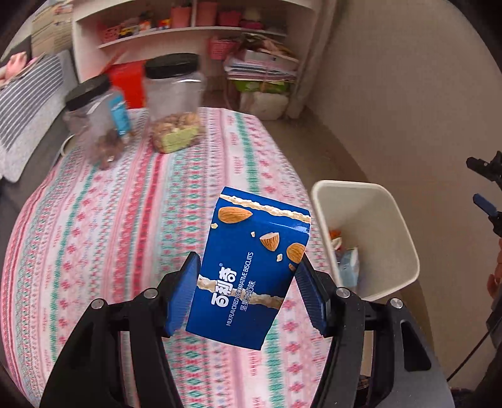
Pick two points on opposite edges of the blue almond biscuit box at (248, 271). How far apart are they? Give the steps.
Actual span ≈ 5.4 cm
Opposite edges: (202, 258), (291, 284)
Span in the image = √((291 - 202)² + (284 - 258)²) = 93 px
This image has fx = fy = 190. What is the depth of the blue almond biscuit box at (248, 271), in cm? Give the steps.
Depth = focal length × actual span / span in the image = 190 × 5.4 / 93 = 11.0 cm
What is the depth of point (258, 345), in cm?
10.9
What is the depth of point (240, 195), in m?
0.11
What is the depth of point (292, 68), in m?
0.71
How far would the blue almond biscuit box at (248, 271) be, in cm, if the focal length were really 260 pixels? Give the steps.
Depth = focal length × actual span / span in the image = 260 × 5.4 / 93 = 15.1 cm
